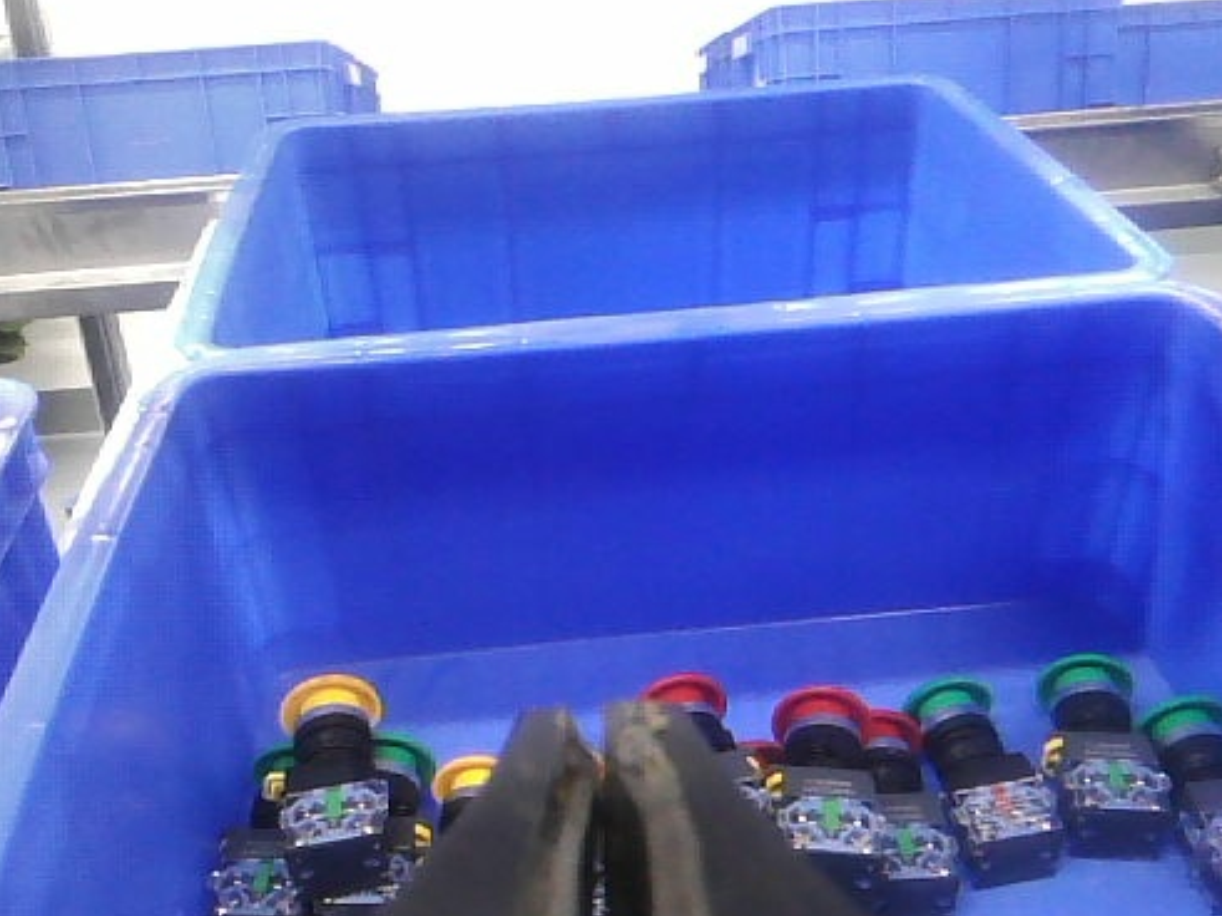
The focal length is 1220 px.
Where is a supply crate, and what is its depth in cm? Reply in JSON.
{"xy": [673, 207], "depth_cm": 79.2}
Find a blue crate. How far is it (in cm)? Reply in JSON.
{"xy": [135, 115], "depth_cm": 142.7}
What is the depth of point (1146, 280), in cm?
50.7
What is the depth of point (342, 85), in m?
1.50
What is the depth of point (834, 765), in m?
0.44
